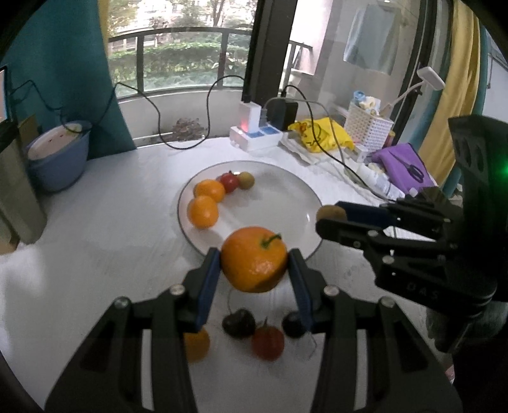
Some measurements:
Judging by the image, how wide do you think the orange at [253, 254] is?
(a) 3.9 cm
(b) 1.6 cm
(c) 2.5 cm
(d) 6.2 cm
a

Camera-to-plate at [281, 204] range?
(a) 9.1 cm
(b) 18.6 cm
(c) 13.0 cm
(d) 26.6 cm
d

